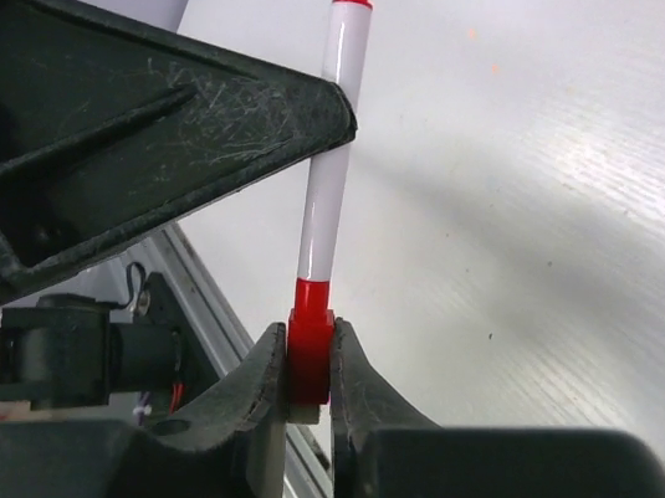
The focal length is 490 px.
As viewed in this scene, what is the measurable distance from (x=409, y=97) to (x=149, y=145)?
20.6cm

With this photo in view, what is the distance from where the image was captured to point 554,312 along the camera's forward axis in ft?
0.704

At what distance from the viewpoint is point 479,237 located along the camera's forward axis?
0.248 metres

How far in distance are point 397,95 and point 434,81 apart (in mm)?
27

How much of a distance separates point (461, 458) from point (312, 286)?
3.93 inches

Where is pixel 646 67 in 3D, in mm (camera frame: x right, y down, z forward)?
(128, -74, 202)

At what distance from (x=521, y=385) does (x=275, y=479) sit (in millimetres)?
158

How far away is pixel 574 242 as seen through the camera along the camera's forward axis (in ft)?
0.698

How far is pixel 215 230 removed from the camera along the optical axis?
44.0 centimetres

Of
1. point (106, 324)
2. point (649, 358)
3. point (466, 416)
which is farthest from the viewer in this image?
point (106, 324)

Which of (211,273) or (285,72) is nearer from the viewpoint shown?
(285,72)

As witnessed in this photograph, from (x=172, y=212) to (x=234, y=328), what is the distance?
0.292 meters

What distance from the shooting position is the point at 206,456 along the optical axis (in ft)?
0.153

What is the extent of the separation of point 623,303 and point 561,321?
0.026m

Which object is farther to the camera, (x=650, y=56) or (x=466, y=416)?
(x=466, y=416)

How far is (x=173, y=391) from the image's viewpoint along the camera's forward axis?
1.433 ft

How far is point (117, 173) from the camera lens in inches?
4.73

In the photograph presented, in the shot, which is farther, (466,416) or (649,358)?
(466,416)

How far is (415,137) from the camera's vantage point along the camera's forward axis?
0.940 feet

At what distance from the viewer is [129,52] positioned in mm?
119

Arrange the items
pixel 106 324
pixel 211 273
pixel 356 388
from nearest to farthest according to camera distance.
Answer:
pixel 356 388, pixel 106 324, pixel 211 273

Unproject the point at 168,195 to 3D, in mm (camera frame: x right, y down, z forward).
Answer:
(-40, -13, 121)

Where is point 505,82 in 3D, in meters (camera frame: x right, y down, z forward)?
(0.086, -0.083, 0.249)
